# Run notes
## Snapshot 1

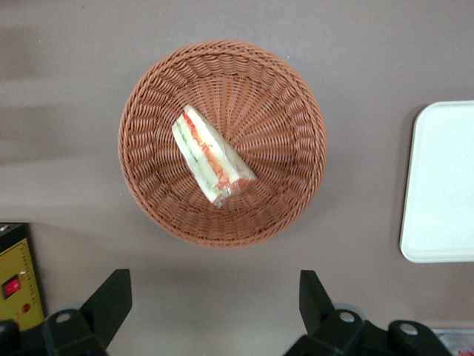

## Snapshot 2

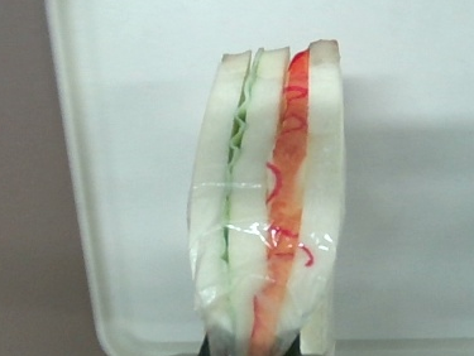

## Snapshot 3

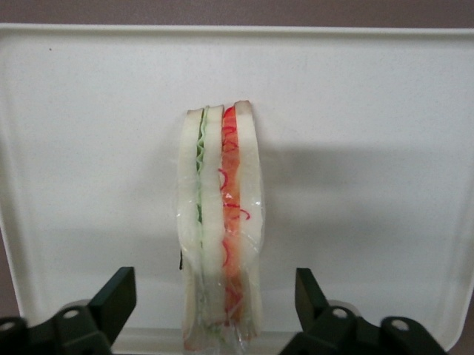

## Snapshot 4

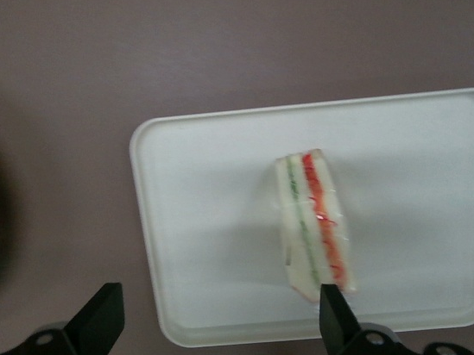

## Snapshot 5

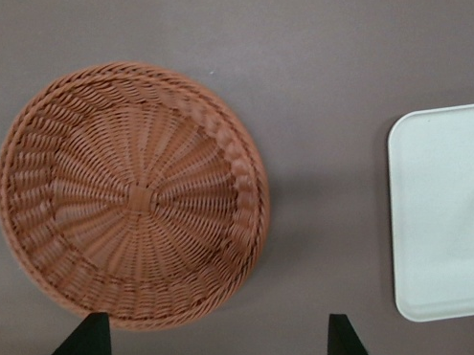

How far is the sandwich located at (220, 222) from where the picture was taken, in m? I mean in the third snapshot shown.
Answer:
0.156
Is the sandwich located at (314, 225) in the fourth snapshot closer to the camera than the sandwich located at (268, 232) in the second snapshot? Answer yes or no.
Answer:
no
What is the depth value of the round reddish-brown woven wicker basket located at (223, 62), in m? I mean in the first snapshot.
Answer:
0.388
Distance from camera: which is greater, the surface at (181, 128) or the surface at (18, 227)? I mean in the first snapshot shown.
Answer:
surface at (18, 227)
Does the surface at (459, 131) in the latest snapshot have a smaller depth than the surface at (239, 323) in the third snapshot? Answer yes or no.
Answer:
no
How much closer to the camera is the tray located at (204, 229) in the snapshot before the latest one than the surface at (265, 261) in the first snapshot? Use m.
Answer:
0.137
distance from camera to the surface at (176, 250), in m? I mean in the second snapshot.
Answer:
0.317
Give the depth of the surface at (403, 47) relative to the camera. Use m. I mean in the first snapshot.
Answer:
0.411
